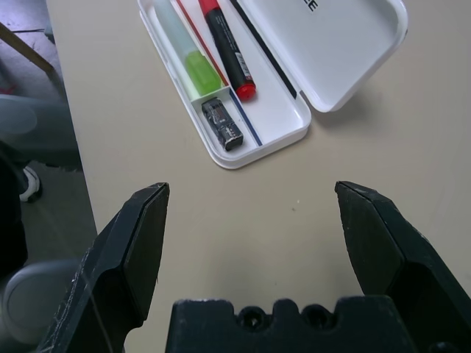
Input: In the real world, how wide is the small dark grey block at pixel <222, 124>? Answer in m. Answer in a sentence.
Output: To fit around the small dark grey block at pixel <222, 124>, the fingers should spread 0.018 meters.
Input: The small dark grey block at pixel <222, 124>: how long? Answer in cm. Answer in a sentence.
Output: At full length, the small dark grey block at pixel <222, 124> measures close to 4.6 centimeters.
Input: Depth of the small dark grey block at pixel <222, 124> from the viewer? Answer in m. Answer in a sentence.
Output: The small dark grey block at pixel <222, 124> lies at roughly 0.234 meters from the camera.
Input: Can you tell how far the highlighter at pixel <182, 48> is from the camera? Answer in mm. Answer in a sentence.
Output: The distance between the lens and the highlighter at pixel <182, 48> is 261 millimeters.
